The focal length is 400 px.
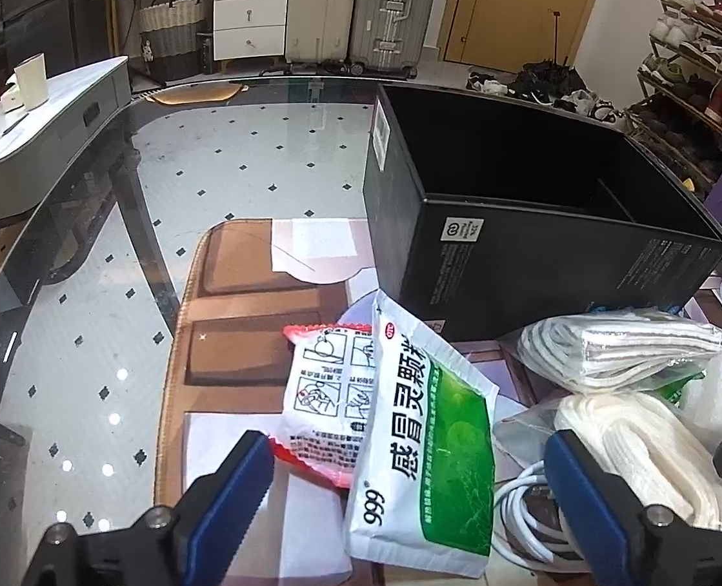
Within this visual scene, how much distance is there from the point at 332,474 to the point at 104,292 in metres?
0.161

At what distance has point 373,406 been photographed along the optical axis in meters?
0.107

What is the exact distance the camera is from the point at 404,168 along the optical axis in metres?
0.133

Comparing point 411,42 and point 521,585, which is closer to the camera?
point 521,585

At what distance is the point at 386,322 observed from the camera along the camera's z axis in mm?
127

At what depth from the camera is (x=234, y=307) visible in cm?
17.3

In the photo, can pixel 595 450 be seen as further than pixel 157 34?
No

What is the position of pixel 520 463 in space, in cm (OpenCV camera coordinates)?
(5.9, 6.4, 13.1)

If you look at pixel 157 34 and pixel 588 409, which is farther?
pixel 157 34

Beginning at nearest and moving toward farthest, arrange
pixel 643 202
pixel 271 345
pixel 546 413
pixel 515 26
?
pixel 546 413, pixel 271 345, pixel 643 202, pixel 515 26

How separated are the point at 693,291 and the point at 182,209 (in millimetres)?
309

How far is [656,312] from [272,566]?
0.665ft

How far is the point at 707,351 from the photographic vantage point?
11.7 centimetres

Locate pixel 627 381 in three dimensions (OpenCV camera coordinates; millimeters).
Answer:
(99, 32, 122)

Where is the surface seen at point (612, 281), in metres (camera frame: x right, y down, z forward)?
(0.112, -0.007, 0.152)

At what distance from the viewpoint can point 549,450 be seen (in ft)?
0.315

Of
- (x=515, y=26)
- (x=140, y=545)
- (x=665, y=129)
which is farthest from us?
(x=515, y=26)

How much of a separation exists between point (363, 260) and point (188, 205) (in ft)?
0.411

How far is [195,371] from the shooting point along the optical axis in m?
0.149

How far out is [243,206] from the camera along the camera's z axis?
0.769 ft

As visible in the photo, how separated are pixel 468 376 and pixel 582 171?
18.4cm

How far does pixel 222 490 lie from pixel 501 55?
264.8 cm

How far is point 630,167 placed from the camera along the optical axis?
0.207 metres
